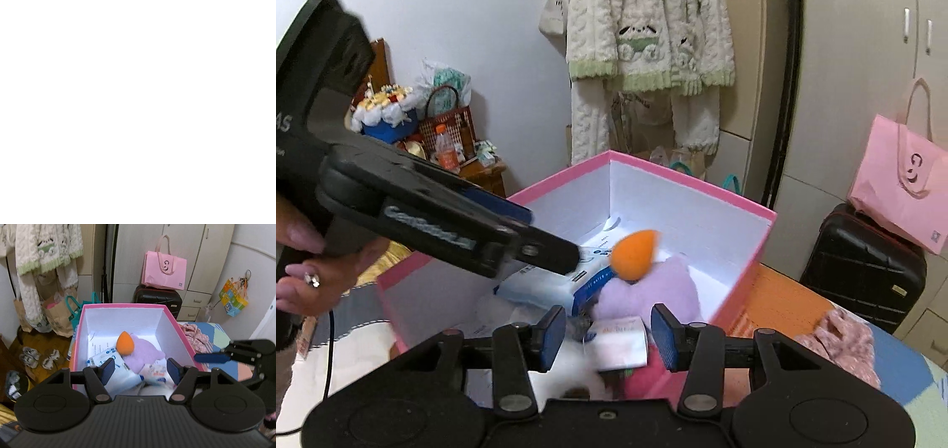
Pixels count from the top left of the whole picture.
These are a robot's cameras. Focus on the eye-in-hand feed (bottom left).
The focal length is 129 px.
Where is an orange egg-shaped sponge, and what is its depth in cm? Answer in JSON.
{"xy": [125, 345], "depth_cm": 27.7}
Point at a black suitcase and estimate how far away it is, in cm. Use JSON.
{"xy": [157, 297], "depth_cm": 89.8}
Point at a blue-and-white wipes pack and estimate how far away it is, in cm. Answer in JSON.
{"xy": [122, 375], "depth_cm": 21.6}
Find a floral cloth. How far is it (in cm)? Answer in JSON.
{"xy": [194, 336], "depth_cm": 38.6}
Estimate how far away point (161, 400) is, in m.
0.055
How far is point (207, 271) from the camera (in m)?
1.001
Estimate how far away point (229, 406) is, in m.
0.042
